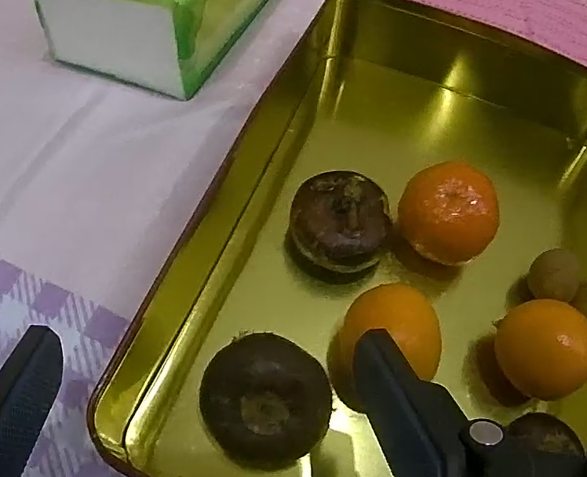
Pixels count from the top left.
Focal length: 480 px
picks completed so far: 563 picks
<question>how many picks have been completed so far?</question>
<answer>563 picks</answer>
<question>Give me the range from the camera to the gold tin at (479,44). I need it in cm. Tell me briefly.</question>
<answer>Estimated at 24.2 centimetres.</answer>
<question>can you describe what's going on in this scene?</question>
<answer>a shiny gold tray sits on a pale cloth with a purple checked part, holding several orange fruits, some dark round fruit-like things and a small brown ball. dark gripper fingers reach in from the bottom edge, and part of a white and green box shows at the top left.</answer>
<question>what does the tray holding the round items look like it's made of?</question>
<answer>shiny metal</answer>
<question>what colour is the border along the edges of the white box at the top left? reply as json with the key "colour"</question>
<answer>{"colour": "green"}</answer>
<question>Between the spot at (334,139) and the spot at (157,417), what's closest to the camera? Tell me briefly.</question>
<answer>Closer: the spot at (157,417)</answer>
